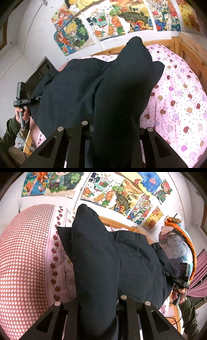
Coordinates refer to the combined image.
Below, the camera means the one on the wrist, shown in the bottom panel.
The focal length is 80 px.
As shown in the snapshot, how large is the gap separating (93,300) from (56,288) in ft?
0.583

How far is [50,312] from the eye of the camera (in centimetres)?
5.2

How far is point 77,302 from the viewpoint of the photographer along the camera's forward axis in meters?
0.073

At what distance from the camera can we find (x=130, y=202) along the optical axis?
0.594 m

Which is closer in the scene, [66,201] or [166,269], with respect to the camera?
[166,269]

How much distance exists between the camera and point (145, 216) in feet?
2.606

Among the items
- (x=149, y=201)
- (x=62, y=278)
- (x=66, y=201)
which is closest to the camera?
(x=62, y=278)

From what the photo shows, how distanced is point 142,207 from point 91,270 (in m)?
0.982

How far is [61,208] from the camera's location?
29.0cm

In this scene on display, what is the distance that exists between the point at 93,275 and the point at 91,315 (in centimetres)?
4.0

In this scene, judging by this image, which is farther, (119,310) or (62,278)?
(62,278)

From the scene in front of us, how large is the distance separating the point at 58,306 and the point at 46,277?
16.4 centimetres

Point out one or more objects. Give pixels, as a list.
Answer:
- navy garment [129, 262]

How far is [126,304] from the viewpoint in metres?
0.069

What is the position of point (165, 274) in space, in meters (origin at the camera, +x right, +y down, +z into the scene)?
(0.286, 0.055, 0.270)

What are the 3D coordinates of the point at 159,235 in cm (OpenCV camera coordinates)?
(61.1, -27.9, 65.5)

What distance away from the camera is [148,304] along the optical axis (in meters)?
0.064

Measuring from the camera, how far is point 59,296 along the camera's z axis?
7.37 inches
